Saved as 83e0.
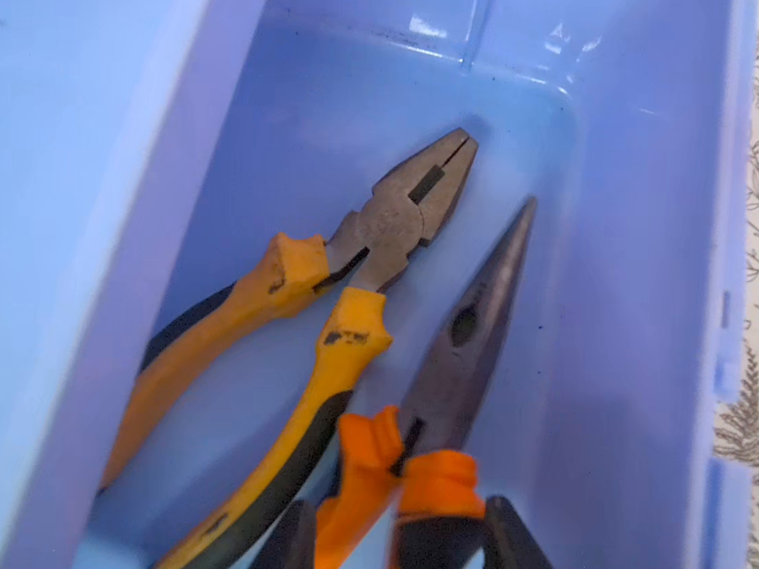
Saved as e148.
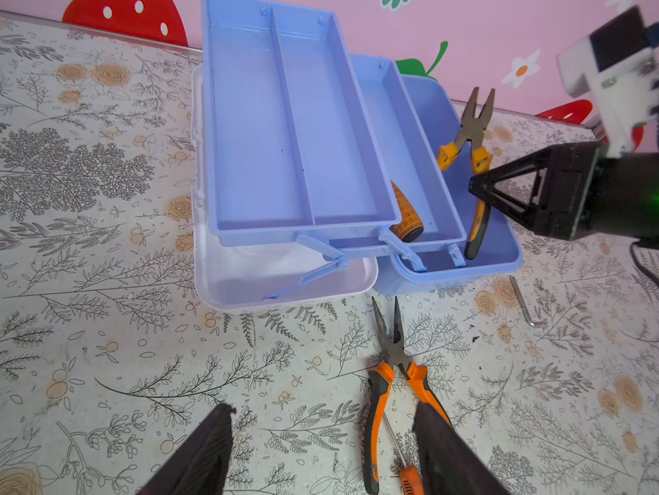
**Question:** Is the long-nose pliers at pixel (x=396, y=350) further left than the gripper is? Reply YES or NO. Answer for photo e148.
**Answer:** NO.

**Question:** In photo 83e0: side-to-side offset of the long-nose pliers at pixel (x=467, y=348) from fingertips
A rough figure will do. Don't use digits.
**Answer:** Right twenty-one millimetres.

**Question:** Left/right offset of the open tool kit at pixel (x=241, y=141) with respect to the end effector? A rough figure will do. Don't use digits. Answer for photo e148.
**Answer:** Left sixty-one millimetres.

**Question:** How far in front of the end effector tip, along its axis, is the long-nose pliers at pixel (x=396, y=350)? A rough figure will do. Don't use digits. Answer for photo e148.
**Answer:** One hundred forty-seven millimetres.

